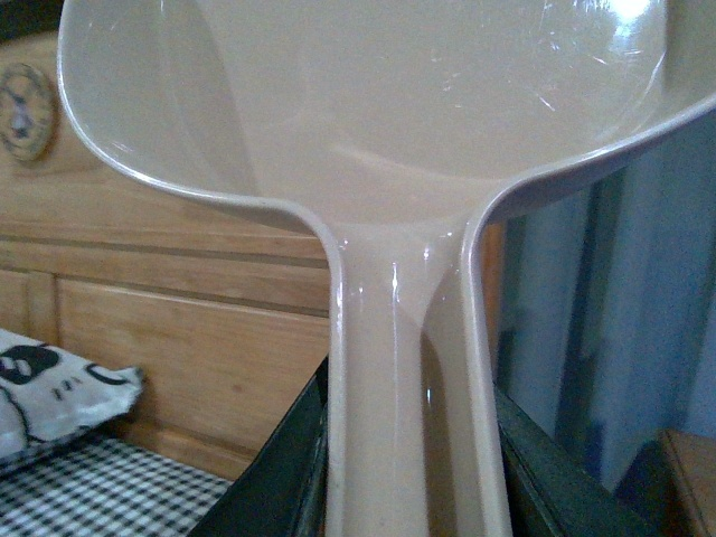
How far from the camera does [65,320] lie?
72.6 centimetres

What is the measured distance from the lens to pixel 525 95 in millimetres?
166

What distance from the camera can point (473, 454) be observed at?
0.231 ft

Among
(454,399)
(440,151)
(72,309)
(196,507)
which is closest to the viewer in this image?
(454,399)

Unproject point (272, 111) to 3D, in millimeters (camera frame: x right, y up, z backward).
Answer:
(-37, 71, -193)

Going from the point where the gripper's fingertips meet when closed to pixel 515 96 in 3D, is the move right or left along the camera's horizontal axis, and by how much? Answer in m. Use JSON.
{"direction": "right", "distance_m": 0.050}

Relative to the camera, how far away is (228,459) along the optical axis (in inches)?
24.47

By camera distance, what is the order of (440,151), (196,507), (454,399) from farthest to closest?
(196,507) → (440,151) → (454,399)

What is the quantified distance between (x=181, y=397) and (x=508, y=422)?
645 millimetres

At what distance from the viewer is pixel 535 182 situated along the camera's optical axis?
0.089 m

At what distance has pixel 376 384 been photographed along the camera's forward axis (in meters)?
0.084

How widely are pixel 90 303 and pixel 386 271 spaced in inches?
29.26

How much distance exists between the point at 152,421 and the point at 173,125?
60.4 cm

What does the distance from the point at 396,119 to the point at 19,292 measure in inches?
33.04

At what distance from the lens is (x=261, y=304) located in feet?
1.930

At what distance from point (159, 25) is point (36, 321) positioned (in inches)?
29.55

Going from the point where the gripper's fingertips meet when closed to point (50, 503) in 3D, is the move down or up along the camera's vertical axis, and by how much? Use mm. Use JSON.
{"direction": "down", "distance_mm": 251}

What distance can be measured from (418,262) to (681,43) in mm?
131

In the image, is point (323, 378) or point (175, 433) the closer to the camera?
point (323, 378)

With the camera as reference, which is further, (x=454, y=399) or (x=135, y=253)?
(x=135, y=253)

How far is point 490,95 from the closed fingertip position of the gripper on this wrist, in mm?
120

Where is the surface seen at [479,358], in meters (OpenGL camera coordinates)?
(0.021, -0.014, -0.075)

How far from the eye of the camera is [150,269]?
0.652m

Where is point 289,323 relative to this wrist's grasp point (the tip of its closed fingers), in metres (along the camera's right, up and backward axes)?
(-0.097, -0.042, -0.474)

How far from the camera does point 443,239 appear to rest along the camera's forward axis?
99mm

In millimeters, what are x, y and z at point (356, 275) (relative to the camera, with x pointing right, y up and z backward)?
(0, 0, -95)
